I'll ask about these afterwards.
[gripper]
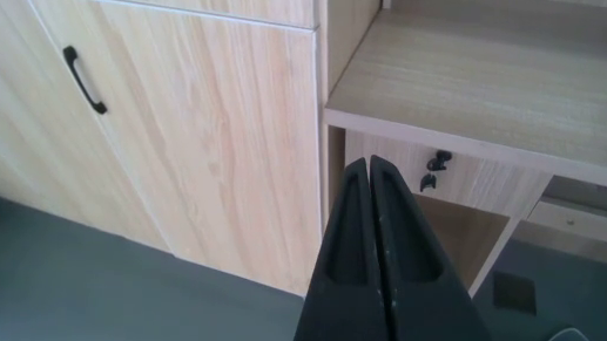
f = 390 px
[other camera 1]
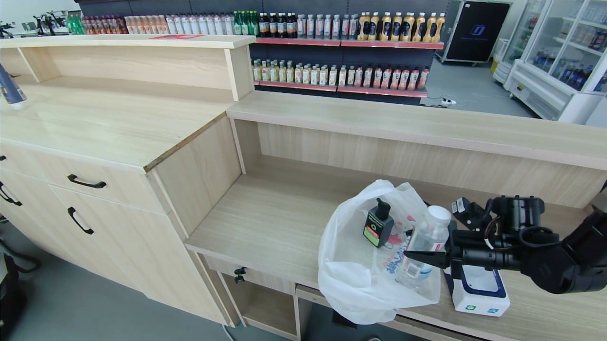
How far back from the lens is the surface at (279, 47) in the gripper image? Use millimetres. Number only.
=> 479
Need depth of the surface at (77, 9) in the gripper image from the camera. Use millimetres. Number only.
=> 533
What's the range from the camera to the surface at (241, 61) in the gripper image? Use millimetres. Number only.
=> 508
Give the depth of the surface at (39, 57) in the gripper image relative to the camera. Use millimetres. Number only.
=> 617
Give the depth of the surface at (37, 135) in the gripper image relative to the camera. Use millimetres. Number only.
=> 768
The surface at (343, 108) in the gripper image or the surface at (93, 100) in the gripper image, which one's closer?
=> surface at (343, 108) in the gripper image
